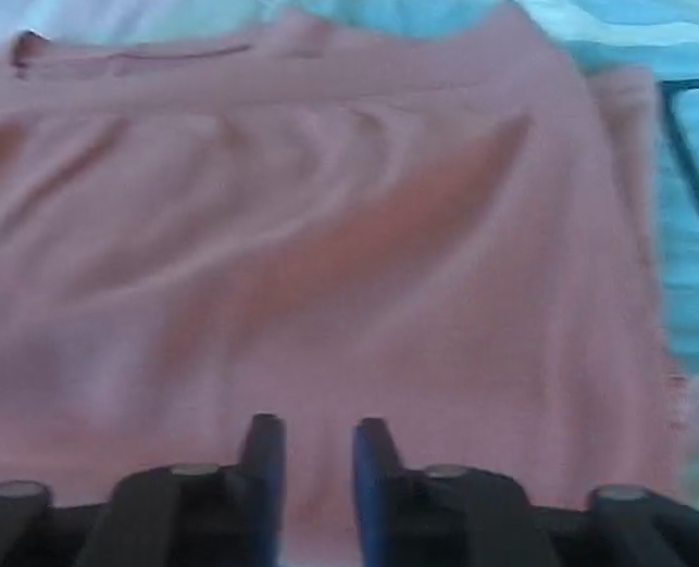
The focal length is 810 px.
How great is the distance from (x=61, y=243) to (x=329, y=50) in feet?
0.559

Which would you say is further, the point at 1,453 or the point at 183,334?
the point at 183,334

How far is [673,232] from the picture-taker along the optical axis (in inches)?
10.94

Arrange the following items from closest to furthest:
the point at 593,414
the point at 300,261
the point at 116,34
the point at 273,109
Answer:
the point at 593,414, the point at 300,261, the point at 273,109, the point at 116,34

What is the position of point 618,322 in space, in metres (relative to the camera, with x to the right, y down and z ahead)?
(0.084, 0.013, 0.245)

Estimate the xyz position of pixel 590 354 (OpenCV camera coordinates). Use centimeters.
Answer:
(7.3, 2.2, 23.9)

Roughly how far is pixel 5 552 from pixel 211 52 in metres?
0.371

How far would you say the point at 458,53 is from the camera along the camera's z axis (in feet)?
1.220

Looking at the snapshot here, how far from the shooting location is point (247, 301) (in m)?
0.272

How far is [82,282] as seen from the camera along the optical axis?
28.7 centimetres

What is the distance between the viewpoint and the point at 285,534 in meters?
0.207

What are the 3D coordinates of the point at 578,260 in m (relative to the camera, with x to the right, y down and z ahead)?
(0.078, -0.007, 0.267)

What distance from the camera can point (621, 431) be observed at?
0.217 meters

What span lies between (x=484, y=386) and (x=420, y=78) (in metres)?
0.177

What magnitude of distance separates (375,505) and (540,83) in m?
0.276

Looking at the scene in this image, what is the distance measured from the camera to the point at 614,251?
268 mm

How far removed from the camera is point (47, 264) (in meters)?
0.294

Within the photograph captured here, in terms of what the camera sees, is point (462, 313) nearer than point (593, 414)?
No

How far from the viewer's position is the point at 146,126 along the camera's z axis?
34.6cm

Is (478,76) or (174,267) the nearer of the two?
(174,267)

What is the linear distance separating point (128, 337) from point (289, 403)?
65mm

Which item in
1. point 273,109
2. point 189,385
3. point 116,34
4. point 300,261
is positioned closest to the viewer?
point 189,385

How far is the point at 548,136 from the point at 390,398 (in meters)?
0.139
